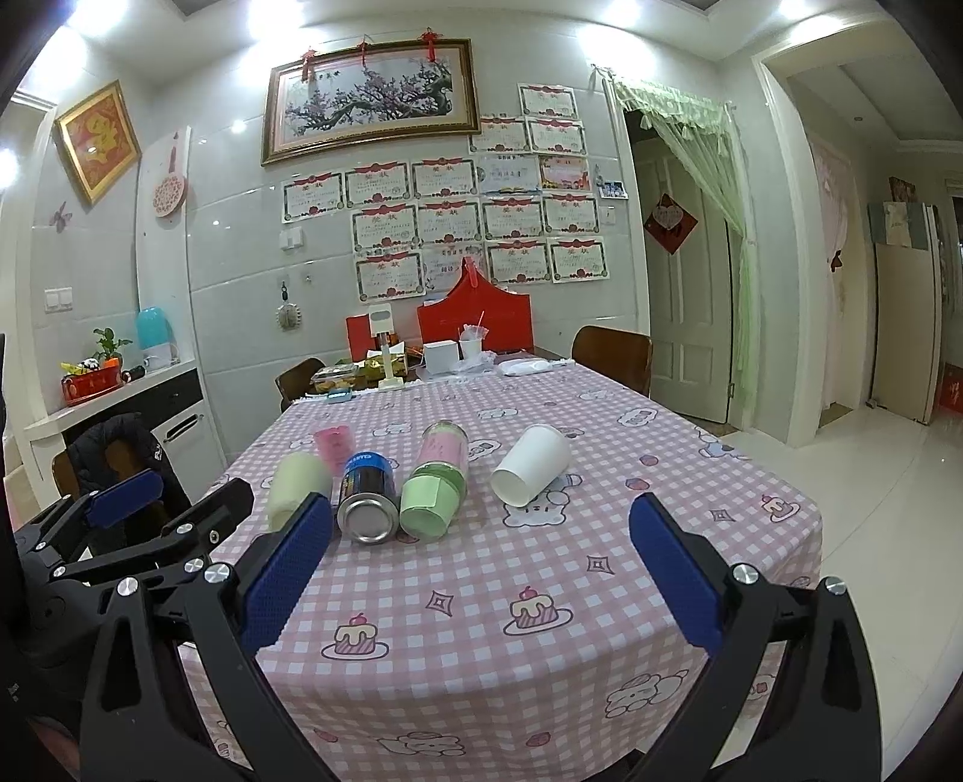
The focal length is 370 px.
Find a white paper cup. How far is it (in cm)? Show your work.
Pixel: (536, 460)
Opposite edges: (498, 496), (561, 433)
Span in pixels = √((561 − 498)² + (496 − 433)²) = 89 px
True span ≈ 10.5 cm
Depth = focal length × true span / span in pixels = 370 × 10.5 / 89 = 43.7 cm
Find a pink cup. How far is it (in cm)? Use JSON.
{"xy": [336, 444], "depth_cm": 50.6}
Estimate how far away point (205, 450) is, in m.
1.31
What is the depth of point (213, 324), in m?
1.33
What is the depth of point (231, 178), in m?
1.18
